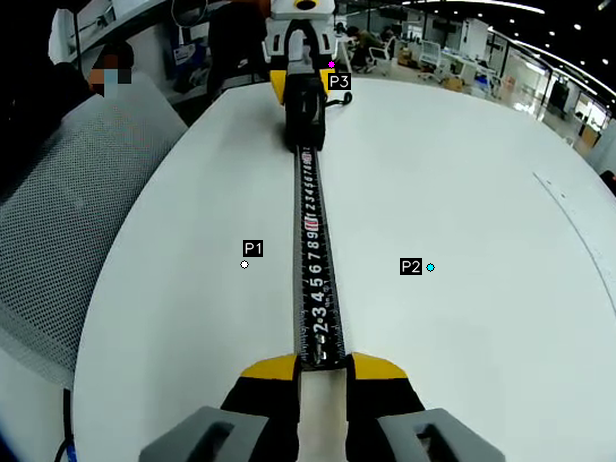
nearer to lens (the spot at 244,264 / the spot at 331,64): The spot at 244,264.
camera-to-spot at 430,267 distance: 16.0 cm.
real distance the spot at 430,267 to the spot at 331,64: 27.6 cm.
